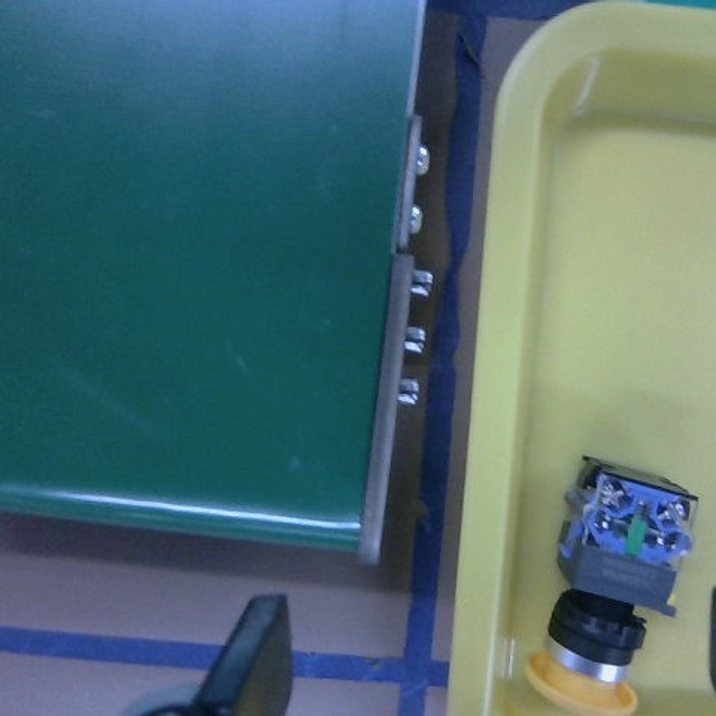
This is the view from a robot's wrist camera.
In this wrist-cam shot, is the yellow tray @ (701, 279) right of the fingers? yes
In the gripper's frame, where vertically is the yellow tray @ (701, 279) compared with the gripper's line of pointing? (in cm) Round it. up 8 cm
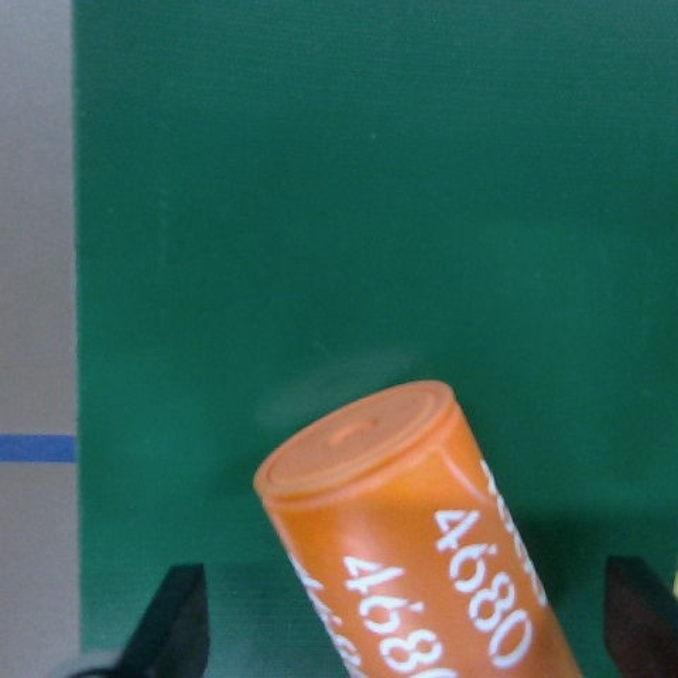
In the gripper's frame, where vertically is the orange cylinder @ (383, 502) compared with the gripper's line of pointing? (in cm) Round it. up 3 cm
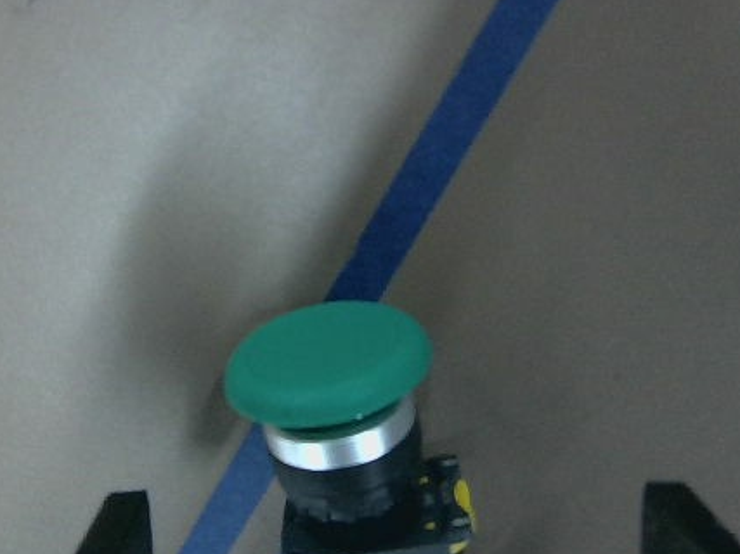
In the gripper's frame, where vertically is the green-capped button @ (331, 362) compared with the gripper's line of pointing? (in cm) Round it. up 3 cm
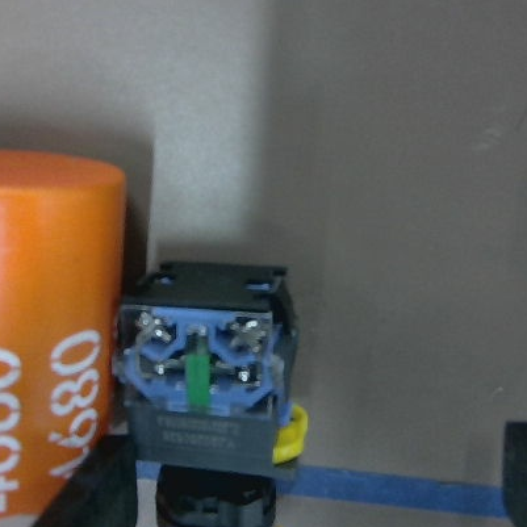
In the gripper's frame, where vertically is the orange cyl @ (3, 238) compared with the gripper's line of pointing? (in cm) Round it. up 6 cm
